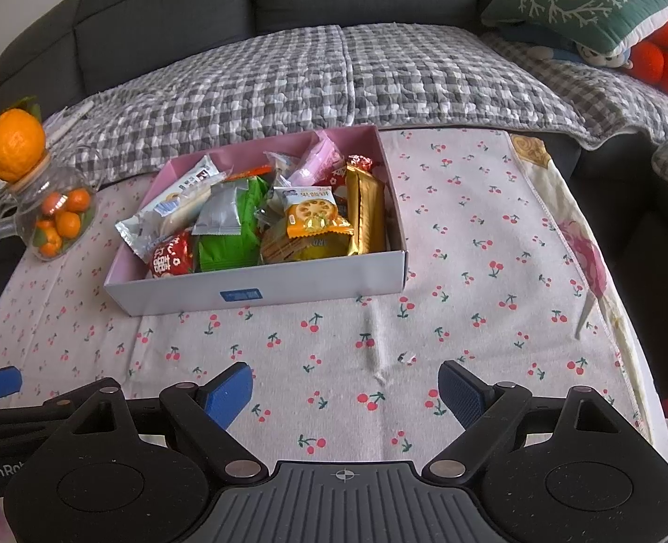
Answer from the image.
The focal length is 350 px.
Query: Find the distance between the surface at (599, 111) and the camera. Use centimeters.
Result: 36 centimeters, roughly.
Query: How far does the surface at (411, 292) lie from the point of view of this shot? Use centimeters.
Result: It's 26 centimeters away.
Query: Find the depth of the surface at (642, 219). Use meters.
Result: 0.41 meters.
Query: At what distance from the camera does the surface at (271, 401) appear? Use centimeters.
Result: It's roughly 22 centimeters from the lens.
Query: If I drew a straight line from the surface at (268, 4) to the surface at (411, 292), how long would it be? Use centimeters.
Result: Looks like 81 centimeters.
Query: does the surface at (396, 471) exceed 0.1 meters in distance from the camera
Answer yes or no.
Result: no
